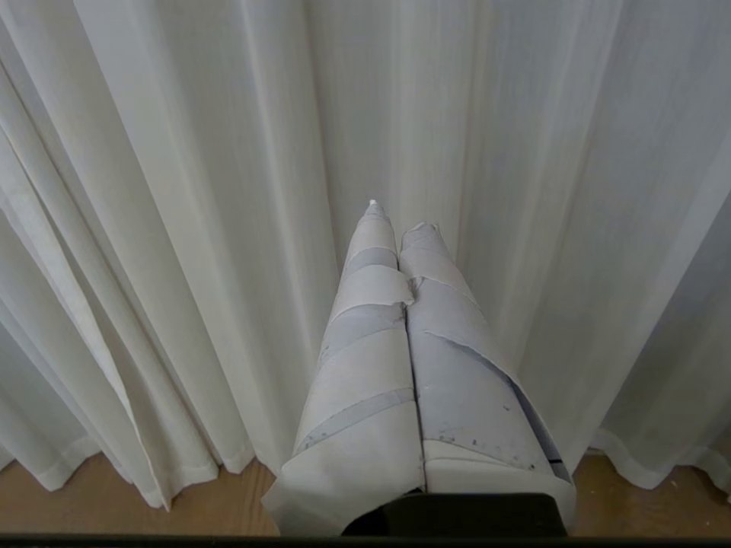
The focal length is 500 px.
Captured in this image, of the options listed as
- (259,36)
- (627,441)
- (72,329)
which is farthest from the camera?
(627,441)

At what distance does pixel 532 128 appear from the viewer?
60.4cm

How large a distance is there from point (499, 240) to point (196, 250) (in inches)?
17.81

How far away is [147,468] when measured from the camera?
1073 mm

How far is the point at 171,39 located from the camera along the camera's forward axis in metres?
0.540

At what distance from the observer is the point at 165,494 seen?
1129 millimetres

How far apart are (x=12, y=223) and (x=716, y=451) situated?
1.448 meters

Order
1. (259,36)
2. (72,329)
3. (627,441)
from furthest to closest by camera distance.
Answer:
1. (627,441)
2. (72,329)
3. (259,36)

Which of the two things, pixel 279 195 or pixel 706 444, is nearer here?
pixel 279 195

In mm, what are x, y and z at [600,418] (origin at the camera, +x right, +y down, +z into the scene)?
(464, 287, 981)

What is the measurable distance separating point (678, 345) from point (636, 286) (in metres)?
0.250

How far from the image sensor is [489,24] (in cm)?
52.5

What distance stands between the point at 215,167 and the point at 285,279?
0.221 m

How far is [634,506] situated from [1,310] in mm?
1356

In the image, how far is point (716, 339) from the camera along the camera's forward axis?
860mm

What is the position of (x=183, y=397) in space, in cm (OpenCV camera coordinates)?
(-38.5, 26.2, 103.6)

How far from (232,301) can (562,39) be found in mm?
580

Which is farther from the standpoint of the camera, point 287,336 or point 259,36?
point 287,336

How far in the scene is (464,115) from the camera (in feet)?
1.890

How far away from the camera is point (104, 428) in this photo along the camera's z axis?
3.162 ft

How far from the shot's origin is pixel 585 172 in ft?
2.101

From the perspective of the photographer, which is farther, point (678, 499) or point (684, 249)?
point (678, 499)

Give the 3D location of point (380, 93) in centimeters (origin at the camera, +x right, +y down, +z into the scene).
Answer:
(1.8, -22.0, 61.0)
